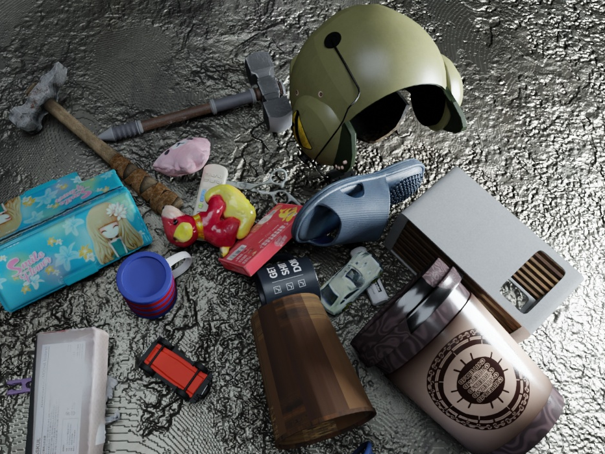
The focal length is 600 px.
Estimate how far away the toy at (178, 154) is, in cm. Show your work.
Opposite edges: (153, 163), (210, 152)
True size across the line of sight ~ 9.0 cm
Size in pixels = sqrt((210 - 153)**2 + (163 - 152)**2) = 58 px
Depth = focal length * true size / size in pixels = 600 * 9.0 / 58 = 93.1 cm
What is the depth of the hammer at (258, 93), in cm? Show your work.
Opposite edges: (100, 133), (291, 122)
True size across the line of sight ~ 31.6 cm
Size in pixels = sqrt((291 - 100)**2 + (133 - 122)**2) = 191 px
Depth = focal length * true size / size in pixels = 600 * 31.6 / 191 = 99.3 cm
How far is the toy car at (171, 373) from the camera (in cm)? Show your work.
Opposite edges: (146, 350), (208, 392)
True size across the line of sight ~ 10.1 cm
Size in pixels = sqrt((208 - 146)**2 + (392 - 350)**2) = 75 px
Depth = focal length * true size / size in pixels = 600 * 10.1 / 75 = 80.8 cm
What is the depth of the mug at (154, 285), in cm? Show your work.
Opposite edges: (118, 267), (189, 267)
True size across the line of sight ~ 9.9 cm
Size in pixels = 189 - 118 = 71 px
Depth = focal length * true size / size in pixels = 600 * 9.9 / 71 = 83.7 cm
